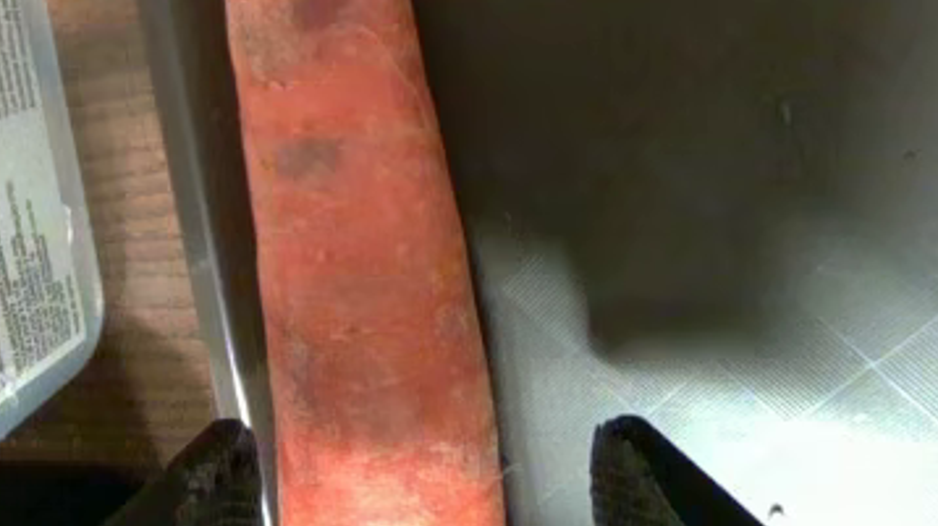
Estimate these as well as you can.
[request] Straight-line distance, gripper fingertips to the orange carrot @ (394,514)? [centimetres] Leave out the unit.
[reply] 0.6
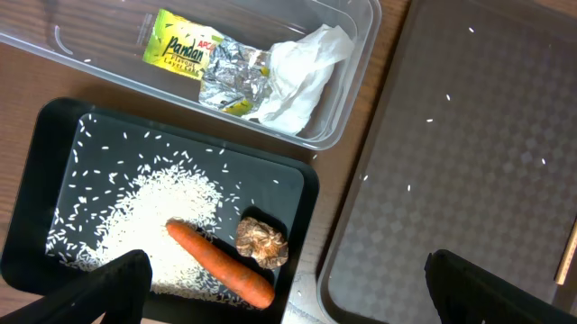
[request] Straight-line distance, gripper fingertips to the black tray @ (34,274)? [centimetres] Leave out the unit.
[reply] 33.4
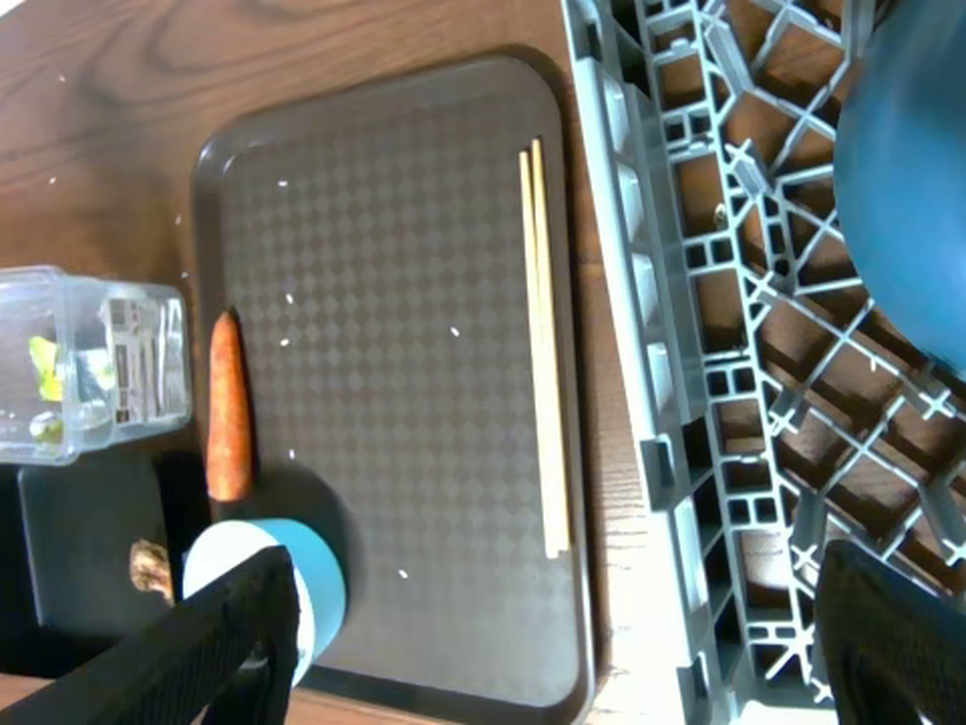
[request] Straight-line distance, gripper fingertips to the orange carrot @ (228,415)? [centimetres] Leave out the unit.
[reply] 44.7
